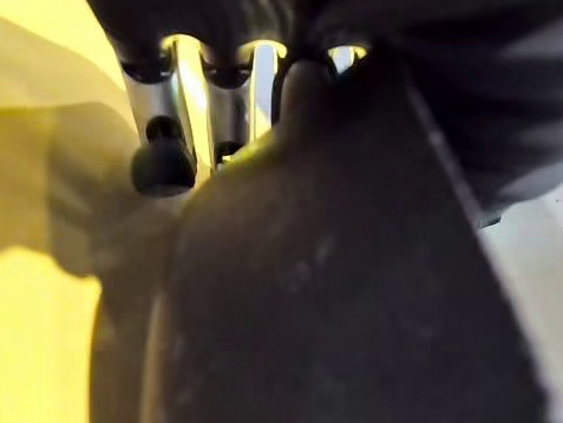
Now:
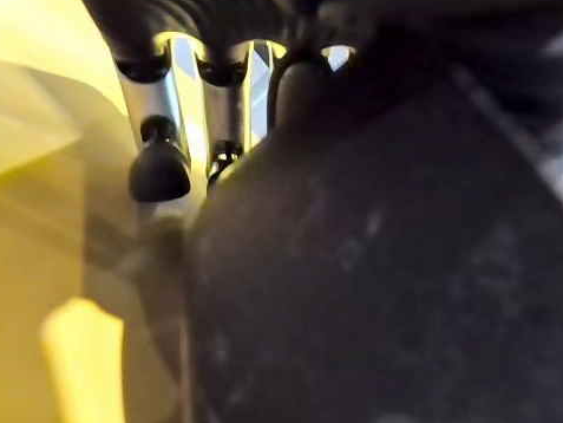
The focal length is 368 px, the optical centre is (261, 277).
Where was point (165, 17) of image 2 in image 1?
on the gripper
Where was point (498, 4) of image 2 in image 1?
on the gripper
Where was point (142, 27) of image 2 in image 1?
on the gripper
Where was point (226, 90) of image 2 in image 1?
on the gripper
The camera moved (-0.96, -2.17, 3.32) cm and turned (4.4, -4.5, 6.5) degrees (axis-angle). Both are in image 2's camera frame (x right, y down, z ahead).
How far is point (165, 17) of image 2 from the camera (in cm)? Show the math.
Match in image 1: it moves with the camera, so can't triangulate
Estimated depth: about 7.3 cm
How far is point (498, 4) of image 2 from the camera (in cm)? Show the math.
Match in image 1: it moves with the camera, so can't triangulate
Estimated depth: about 5.4 cm
